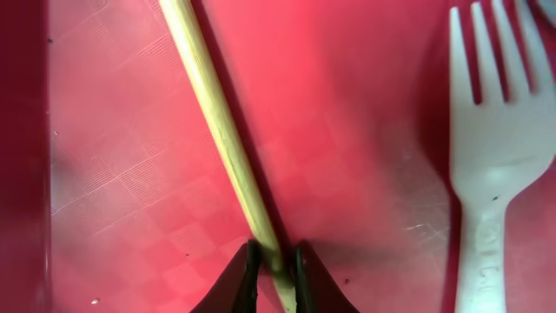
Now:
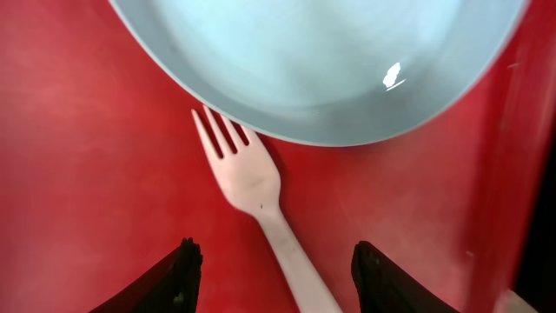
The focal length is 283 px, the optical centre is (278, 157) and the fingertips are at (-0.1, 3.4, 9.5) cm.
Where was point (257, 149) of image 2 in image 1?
[542, 105]
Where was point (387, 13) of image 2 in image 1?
out of view
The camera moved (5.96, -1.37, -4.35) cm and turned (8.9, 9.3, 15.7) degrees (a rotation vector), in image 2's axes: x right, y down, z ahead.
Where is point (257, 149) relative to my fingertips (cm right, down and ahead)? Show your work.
In image 1: (542, 105)
Lens distortion: small
Corrected for the turn = (542, 105) rotated by (-8.9, -9.3, -15.7) degrees = (447, 99)
Parallax in x = 447 − 257 = 190 px
Pixels from centre = 447 − 278 = 169 px
Depth = (focal length × move right − pixels from centre × move ahead) / parallax = (283 × 5.96 − 169 × (-4.35)) / 190 = (1686.68 − (-735.15)) / 190 = 2421.83 / 190 = 12.7 cm
Right of the camera = (x − centre x) × depth / focal length = (257 − 278) × 12.7 / 283 = -0.9 cm
Down from the camera = (y − centre y) × depth / focal length = (149 − 157) × 12.7 / 283 = -0.4 cm
From the fingertips = (right, down, depth) − fingertips = (-0.9, -0.4, 12.7) − (-0.1, 3.4, 9.5) = (-0.8, -3.8, 3.2) cm
If I closed now, would that point be between the fingertips? no
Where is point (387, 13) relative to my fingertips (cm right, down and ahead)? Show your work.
In image 1: out of view, so can't triangulate
Depth by eye ≈ 13.4 cm
Right of the camera = (x − centre x) × depth / focal length = (387 − 278) × 13.4 / 283 = 5.2 cm
Down from the camera = (y − centre y) × depth / focal length = (13 − 157) × 13.4 / 283 = -6.8 cm
From the fingertips = (right, down, depth) − fingertips = (5.2, -6.8, 13.4) − (-0.1, 3.4, 9.5) = (5.3, -10.2, 3.9) cm
If I closed now, would that point be between the fingertips? no
